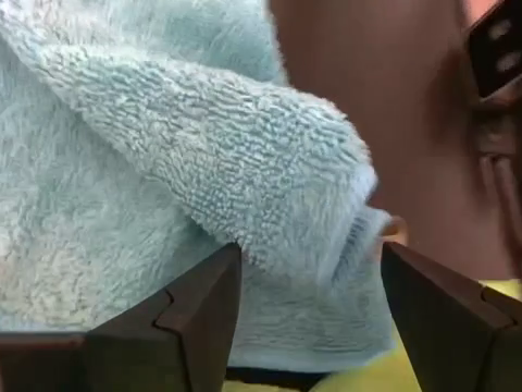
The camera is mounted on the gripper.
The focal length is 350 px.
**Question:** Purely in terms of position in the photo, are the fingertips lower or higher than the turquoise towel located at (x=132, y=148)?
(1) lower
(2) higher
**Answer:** (1) lower

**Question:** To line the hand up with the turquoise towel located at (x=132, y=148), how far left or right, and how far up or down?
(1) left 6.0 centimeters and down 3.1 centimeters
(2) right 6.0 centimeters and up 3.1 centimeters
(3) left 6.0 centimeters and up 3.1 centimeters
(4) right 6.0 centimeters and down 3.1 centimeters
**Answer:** (3) left 6.0 centimeters and up 3.1 centimeters

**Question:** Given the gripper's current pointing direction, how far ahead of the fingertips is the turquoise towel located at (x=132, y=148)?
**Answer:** 1.9 centimeters.

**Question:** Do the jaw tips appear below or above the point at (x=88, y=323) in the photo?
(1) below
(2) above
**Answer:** (2) above

